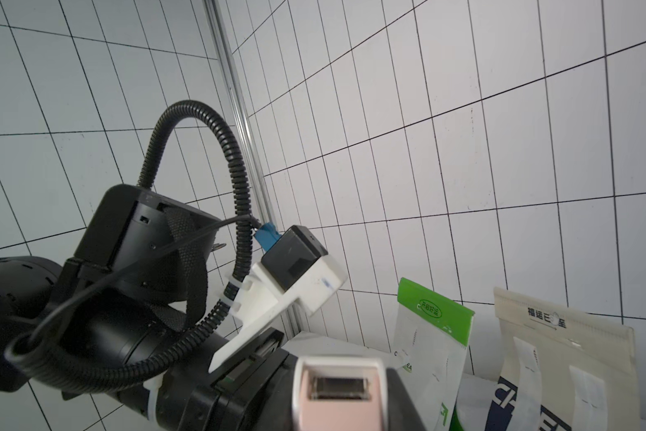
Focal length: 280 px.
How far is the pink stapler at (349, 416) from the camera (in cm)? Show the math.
Real size ≈ 2.3 cm
Edges: (293, 416), (384, 416)
Size in the image = 384 − 293 = 91 px
Distance from the camera = focal length × real size / size in the image = 280 × 2.3 / 91 = 7.1 cm
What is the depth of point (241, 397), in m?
0.147
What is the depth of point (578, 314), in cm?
20.9
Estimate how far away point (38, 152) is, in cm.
49.2
